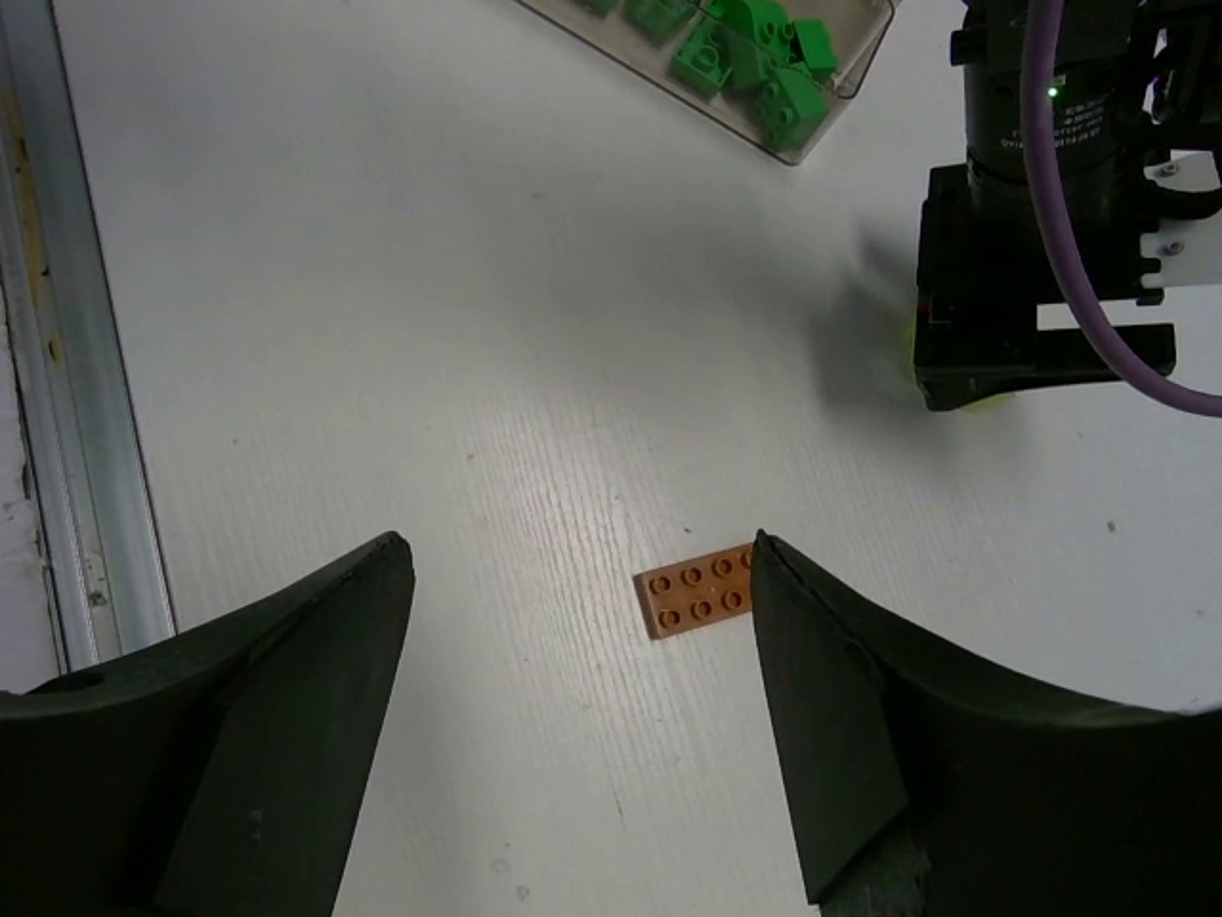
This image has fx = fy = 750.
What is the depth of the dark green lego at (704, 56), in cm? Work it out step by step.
Actual size ≈ 2.8 cm
Edge pixels: (686, 43), (728, 74)
Size in the image = sqrt((728 - 686)^2 + (74 - 43)^2) = 52 px
Depth = focal length * actual size / size in the image = 750 * 2.8 / 52 = 40.4 cm
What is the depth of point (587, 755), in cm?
33.2
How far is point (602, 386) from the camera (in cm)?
37.4
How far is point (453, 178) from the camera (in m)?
0.381
